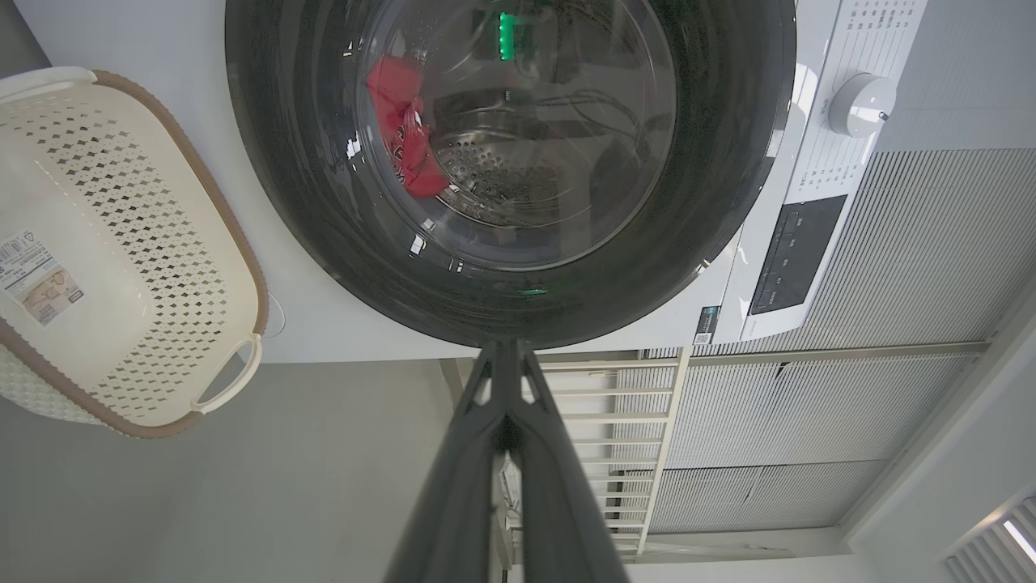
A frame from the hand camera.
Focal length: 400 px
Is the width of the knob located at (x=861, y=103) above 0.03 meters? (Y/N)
Y
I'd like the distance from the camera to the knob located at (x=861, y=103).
~0.357 meters
